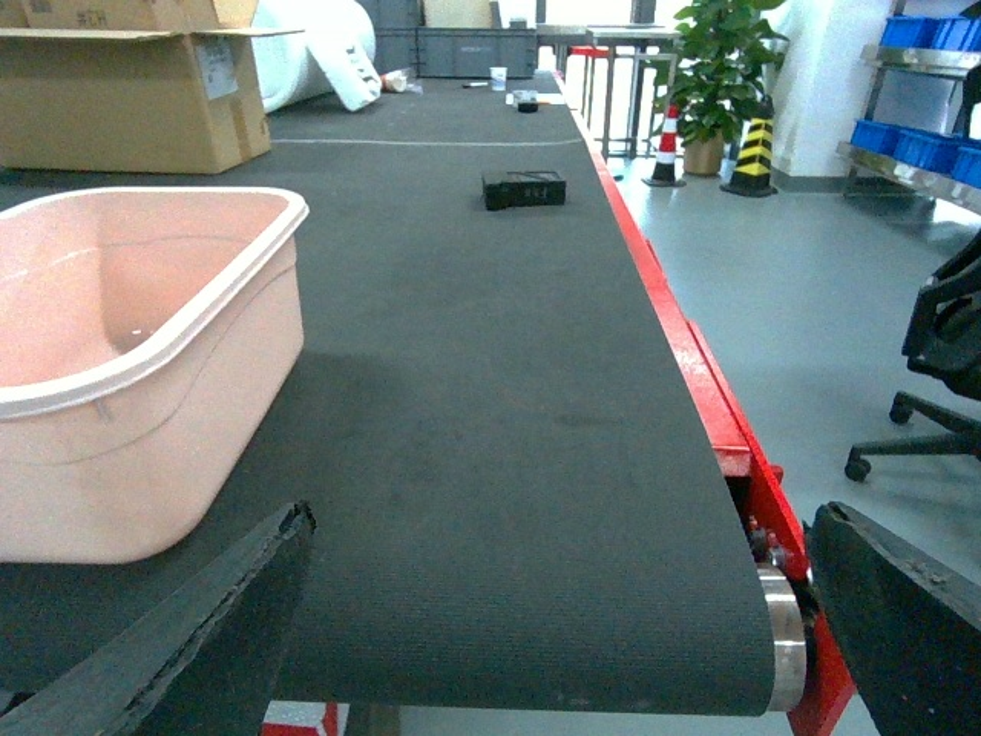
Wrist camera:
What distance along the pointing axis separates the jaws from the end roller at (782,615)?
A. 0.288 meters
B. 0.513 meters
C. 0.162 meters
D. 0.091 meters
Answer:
C
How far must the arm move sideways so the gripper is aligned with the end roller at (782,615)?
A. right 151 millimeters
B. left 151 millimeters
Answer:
A
